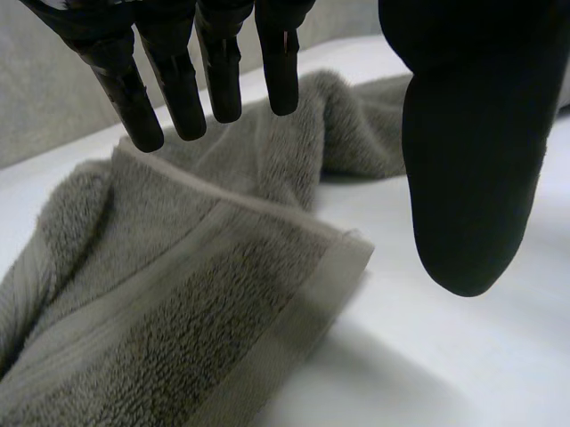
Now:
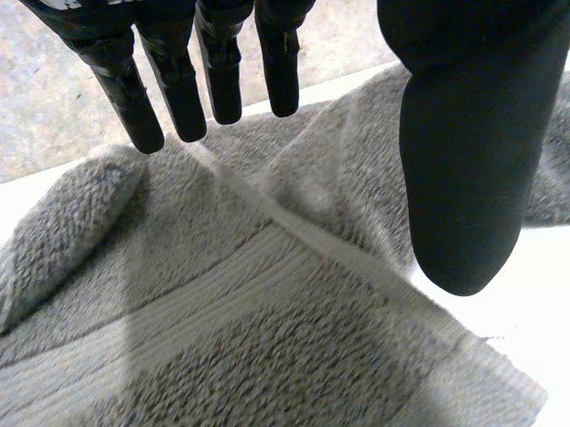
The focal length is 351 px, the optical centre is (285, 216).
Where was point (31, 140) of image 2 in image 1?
out of view
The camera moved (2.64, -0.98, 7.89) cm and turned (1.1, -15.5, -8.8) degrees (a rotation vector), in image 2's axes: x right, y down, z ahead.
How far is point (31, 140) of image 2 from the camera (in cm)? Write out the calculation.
Same point in image 1: out of view, so can't triangulate
Depth by eye ~ 58.7 cm
